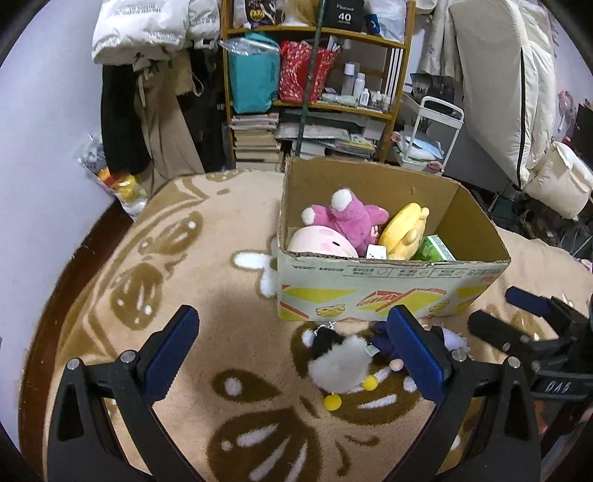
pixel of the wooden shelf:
(x=352, y=110)
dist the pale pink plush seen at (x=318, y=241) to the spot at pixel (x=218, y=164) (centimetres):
97.6
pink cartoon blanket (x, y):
no pink cartoon blanket in this image
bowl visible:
N
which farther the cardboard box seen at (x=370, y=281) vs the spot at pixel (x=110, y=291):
spot at pixel (x=110, y=291)
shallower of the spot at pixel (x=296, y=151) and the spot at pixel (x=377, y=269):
spot at pixel (x=377, y=269)
